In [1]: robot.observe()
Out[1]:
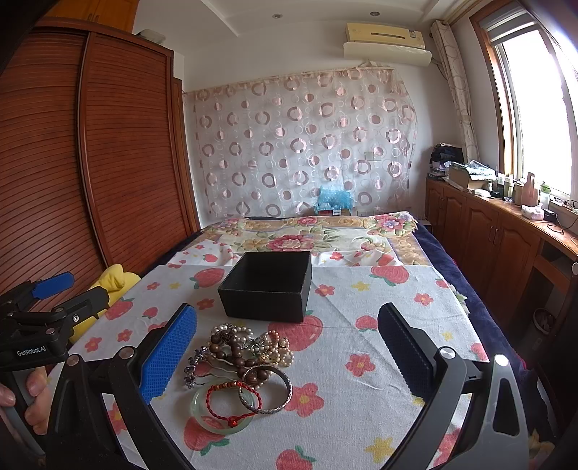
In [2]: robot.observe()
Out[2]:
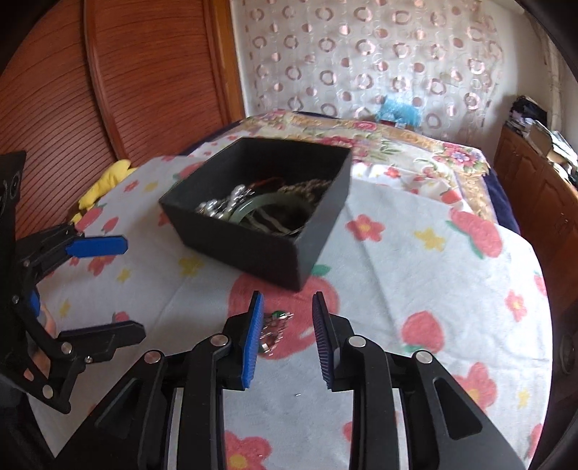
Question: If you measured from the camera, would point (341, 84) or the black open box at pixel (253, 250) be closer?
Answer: the black open box at pixel (253, 250)

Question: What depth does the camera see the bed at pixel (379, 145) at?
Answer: around 0.94 metres

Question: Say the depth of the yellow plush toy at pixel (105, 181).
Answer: around 0.47 metres

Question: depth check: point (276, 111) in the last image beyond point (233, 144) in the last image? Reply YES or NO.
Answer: YES

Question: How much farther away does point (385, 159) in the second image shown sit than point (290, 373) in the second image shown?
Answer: around 0.72 metres

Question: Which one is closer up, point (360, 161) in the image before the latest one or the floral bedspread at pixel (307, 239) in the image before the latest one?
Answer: the floral bedspread at pixel (307, 239) in the image before the latest one

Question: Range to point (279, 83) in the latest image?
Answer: around 1.70 metres

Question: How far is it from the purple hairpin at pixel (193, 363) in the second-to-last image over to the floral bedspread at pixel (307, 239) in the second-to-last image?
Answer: around 1.10 metres

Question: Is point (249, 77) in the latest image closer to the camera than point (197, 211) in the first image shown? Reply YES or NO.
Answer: YES

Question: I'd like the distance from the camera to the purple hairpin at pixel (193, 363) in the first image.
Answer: around 0.24 metres

